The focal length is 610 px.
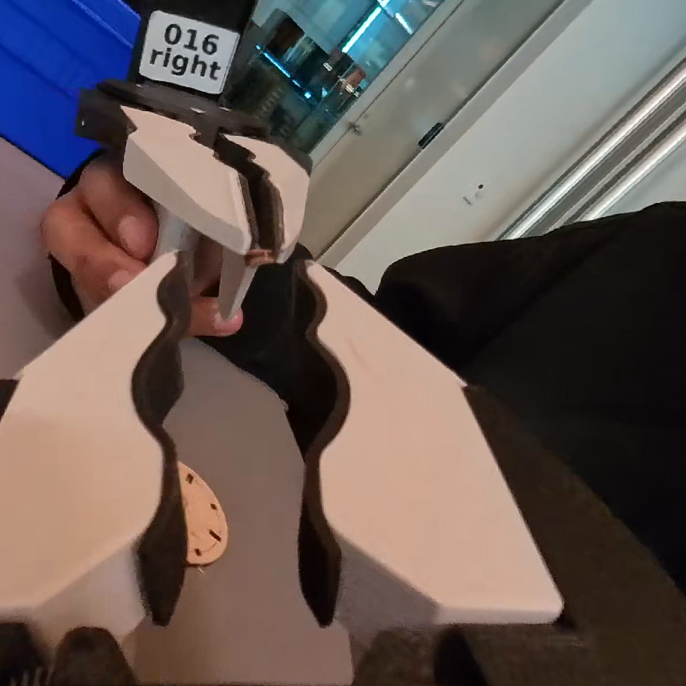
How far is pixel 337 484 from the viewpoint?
0.259 feet

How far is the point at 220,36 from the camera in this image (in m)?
0.255

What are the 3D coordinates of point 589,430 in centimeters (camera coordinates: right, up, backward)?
(10.9, -4.0, -30.1)

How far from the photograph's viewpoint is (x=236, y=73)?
177.48 inches

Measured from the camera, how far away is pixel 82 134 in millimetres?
197

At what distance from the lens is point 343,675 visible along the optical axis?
0.832 ft

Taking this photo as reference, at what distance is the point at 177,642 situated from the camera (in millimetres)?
198

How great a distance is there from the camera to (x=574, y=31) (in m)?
2.931

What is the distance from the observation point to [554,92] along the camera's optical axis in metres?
3.055

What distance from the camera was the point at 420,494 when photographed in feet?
0.261
